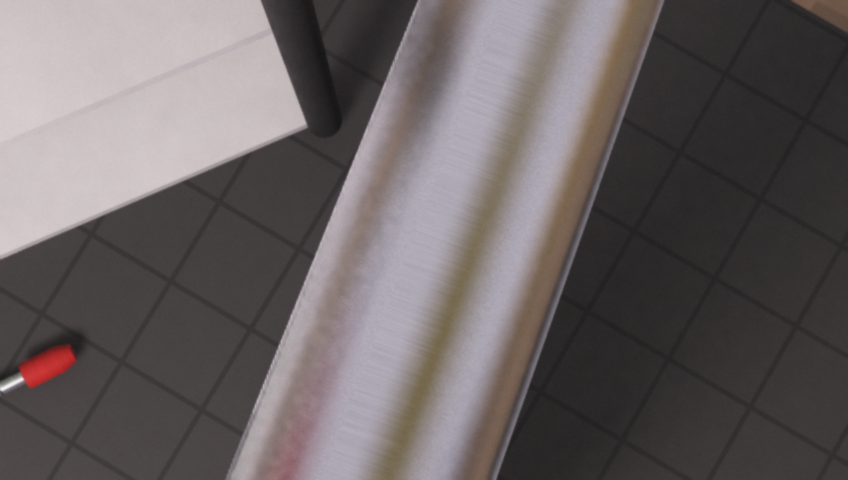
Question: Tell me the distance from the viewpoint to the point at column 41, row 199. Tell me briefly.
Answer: Roughly 79.6cm.

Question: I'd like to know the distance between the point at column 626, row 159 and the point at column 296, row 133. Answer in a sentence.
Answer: It comes to 16.1cm.

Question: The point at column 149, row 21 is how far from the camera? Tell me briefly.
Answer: Estimated at 60.6cm.

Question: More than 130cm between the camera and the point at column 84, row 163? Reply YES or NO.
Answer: NO

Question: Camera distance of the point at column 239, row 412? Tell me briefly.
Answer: About 79.4cm from the camera.

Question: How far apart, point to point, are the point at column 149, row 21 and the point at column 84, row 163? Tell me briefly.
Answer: Roughly 20.7cm in a straight line.

